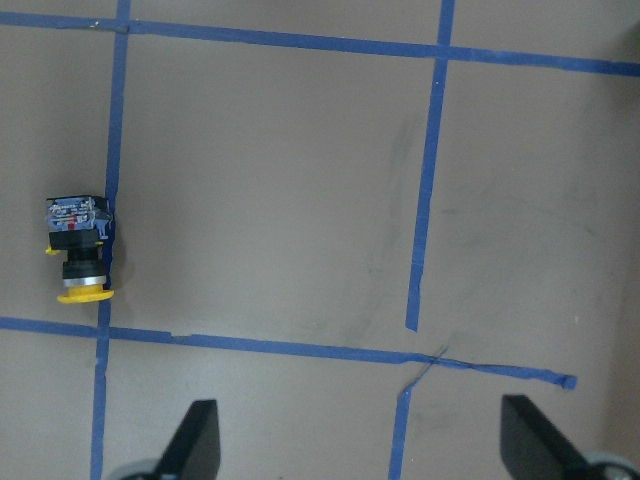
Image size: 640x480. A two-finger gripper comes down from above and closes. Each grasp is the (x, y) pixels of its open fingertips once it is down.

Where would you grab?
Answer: [[44, 250], [127, 245]]

